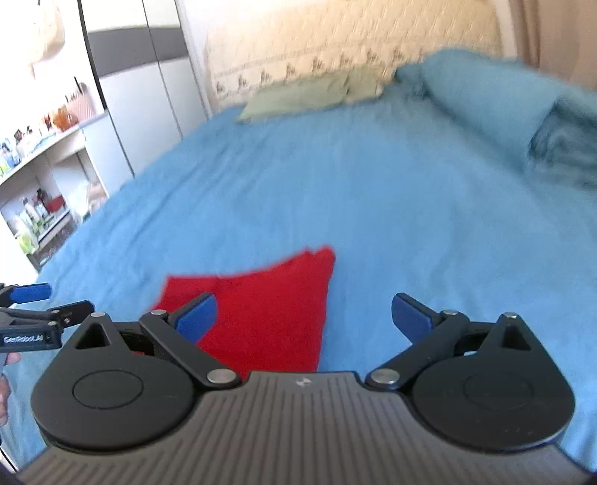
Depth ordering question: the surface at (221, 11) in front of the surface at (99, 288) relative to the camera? no
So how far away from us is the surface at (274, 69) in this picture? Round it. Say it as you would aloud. fifty-three inches
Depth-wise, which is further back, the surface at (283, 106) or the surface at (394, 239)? the surface at (283, 106)
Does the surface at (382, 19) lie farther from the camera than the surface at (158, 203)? yes
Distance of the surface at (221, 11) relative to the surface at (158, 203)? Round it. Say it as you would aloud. fifty-nine inches
